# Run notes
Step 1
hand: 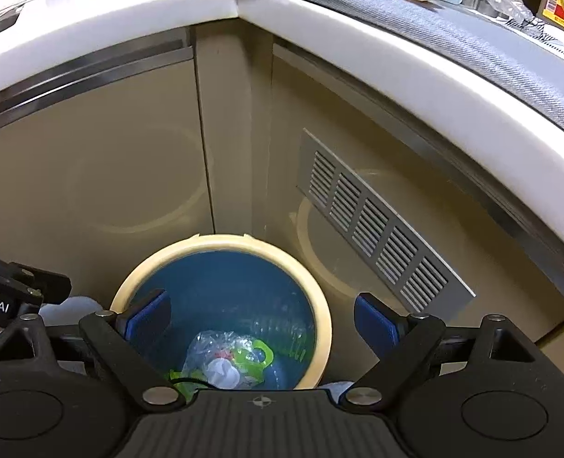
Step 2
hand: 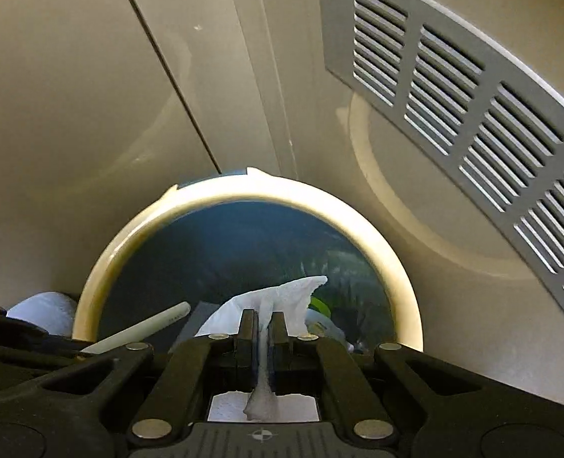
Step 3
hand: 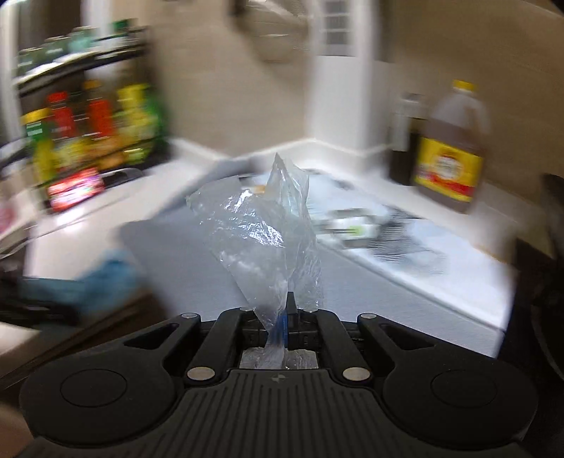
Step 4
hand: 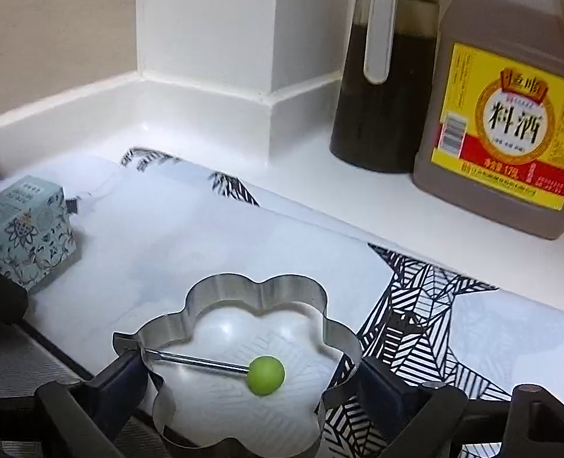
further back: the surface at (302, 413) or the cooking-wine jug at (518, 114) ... cooking-wine jug at (518, 114)
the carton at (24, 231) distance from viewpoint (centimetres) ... 17.5
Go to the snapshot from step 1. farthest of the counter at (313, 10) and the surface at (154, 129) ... surface at (154, 129)
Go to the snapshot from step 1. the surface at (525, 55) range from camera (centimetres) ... 19.4
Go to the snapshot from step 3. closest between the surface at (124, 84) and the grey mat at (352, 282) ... grey mat at (352, 282)
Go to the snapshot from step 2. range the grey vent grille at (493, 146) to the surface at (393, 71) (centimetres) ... 6.5
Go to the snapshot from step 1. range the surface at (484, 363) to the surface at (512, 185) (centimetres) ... 12.8
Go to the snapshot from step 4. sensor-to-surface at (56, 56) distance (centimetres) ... 30.4
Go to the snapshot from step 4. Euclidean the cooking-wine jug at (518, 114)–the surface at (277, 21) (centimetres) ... 19.1
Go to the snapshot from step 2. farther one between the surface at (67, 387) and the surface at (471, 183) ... surface at (471, 183)
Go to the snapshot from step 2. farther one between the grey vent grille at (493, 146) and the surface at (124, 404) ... grey vent grille at (493, 146)
